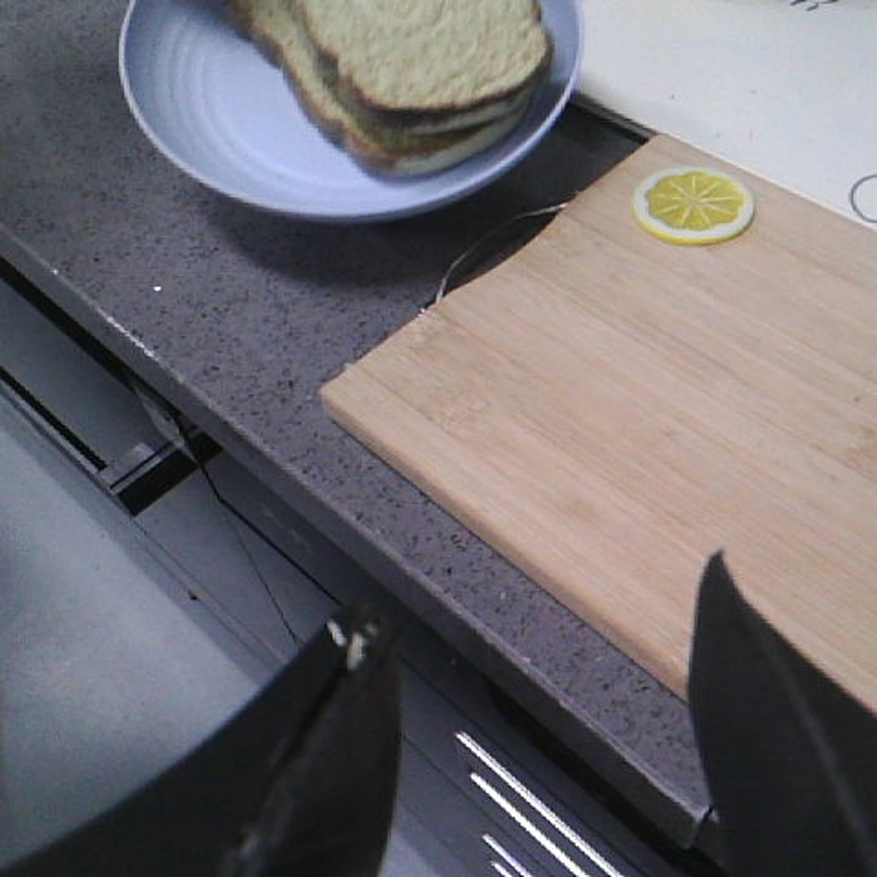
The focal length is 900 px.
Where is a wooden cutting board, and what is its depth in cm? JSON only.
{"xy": [804, 397], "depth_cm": 36.4}
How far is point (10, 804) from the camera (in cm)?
109.8
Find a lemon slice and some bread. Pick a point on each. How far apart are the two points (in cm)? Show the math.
Lemon slice: at (691, 205), depth ≈ 43.6 cm
Bread: at (386, 147), depth ≈ 43.1 cm
Offset in the image plane ≈ 14.9 cm
Depth offset = 43.6 - 43.1 = 0.5 cm
Total distance = sqrt(offset in the image plane^2 + depth offset^2) = sqrt(14.9^2 + 0.5^2) = 14.9 cm
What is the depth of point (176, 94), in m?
0.491
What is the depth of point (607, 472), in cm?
34.4
